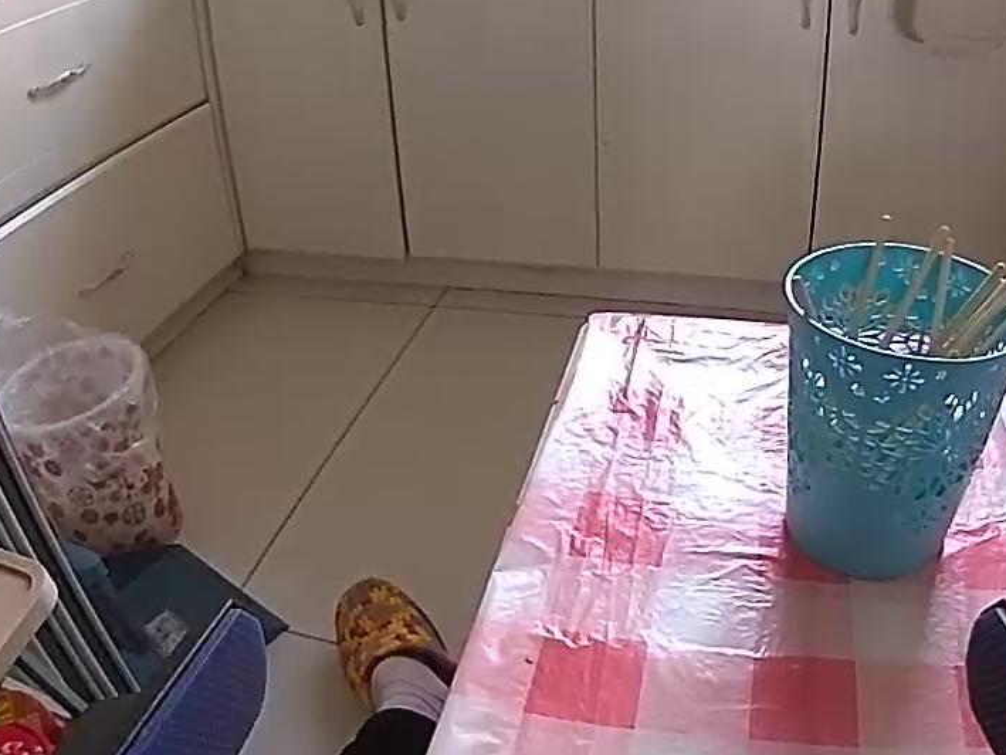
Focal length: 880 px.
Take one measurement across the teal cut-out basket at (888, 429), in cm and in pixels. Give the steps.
Real size ≈ 18.9 cm
Edge pixels: (909, 246), (909, 571)
Apparent size = 571 − 246 = 325 px
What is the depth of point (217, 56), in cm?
145.7
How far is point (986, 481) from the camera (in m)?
0.55
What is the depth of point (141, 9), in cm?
124.4
